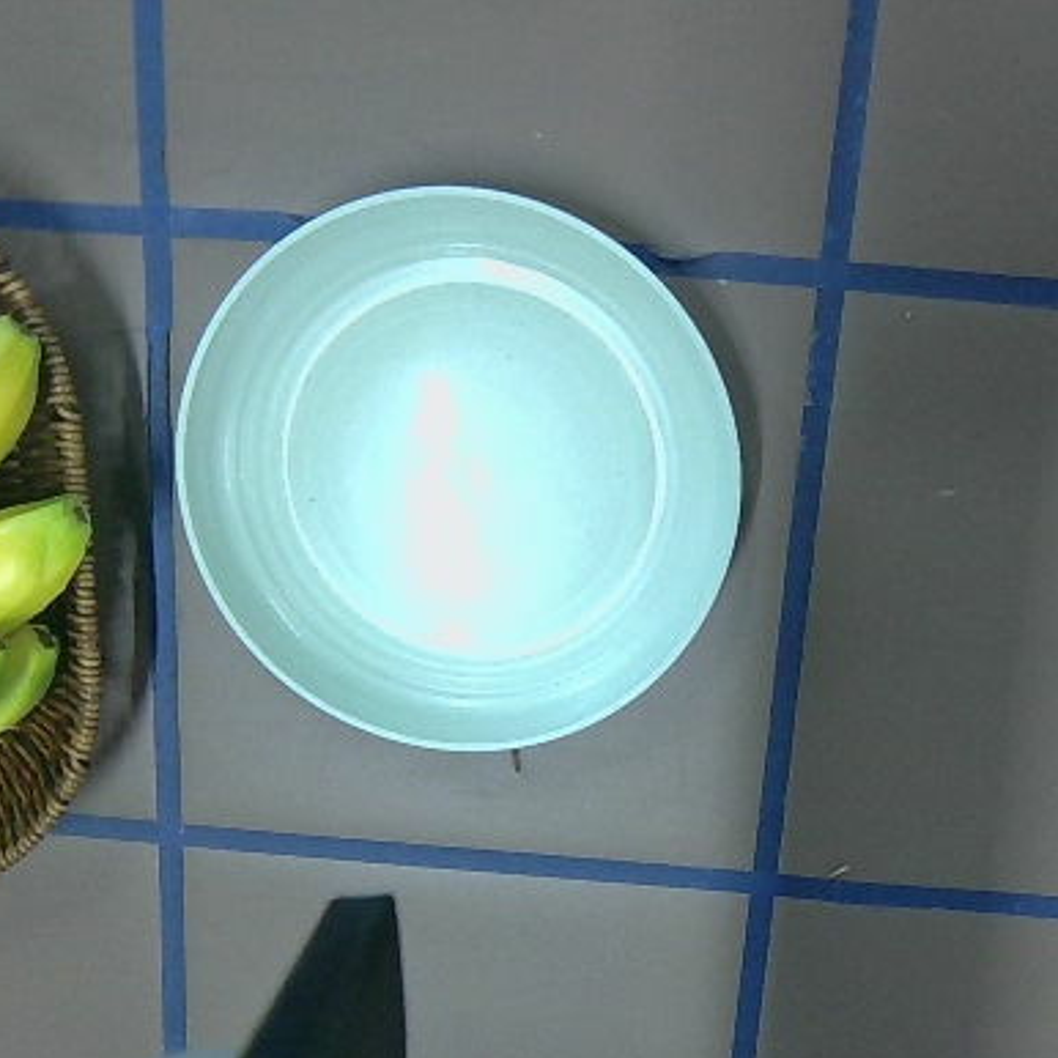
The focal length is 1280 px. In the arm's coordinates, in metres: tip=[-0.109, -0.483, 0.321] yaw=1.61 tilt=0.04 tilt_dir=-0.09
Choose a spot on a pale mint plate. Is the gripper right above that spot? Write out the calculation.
Pale mint plate: pixel (459, 461)
Going straight down, the gripper lands at: (746, 498)
Error right in the image ≈ -0.103 m
Error up in the image ≈ 0.016 m
Image right, in the arm's axes = (cos(yaw), sin(yaw)) = (cos(1.61), sin(1.61)) = (-0.039, 0.999)
Image up, in the arm's axes = (-sin(yaw), cos(yaw)) = (-0.999, -0.039)
Move = error right × image right + error up × image up = -0.103 × (-0.039, 0.999) + 0.016 × (-0.999, -0.039) = (-0.012, -0.104) m
Target = tip + move = (-0.109, -0.483) + (-0.012, -0.104) = (-0.121, -0.587) m
Distance to move = √((-0.012)² + (-0.104)²) = 0.105 m
Lined up (within 0.02 m)? 0.105 ≥ 0.02, so no
